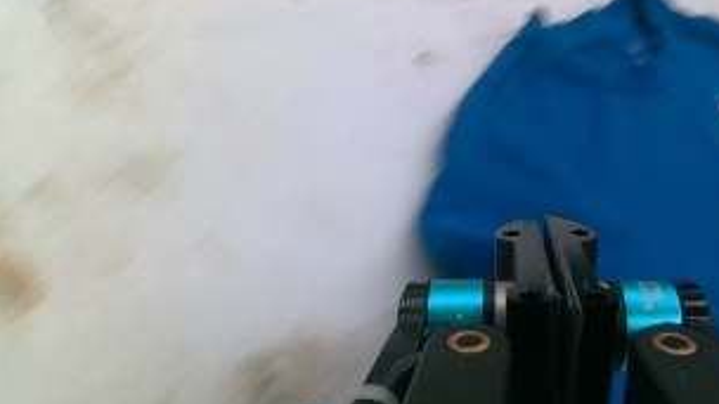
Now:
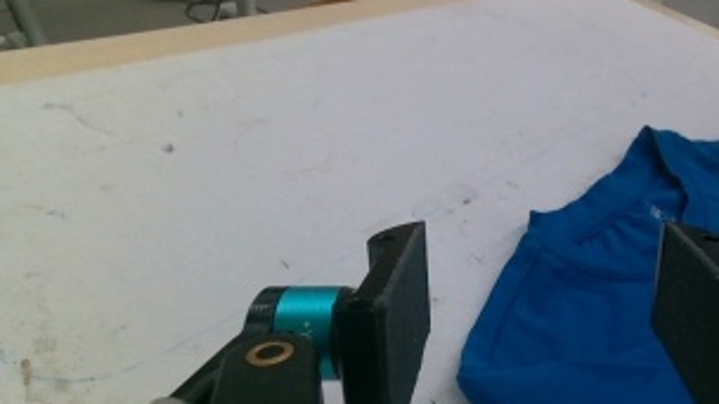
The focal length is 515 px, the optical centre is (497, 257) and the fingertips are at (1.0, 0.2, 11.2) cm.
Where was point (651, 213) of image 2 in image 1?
[629, 49]
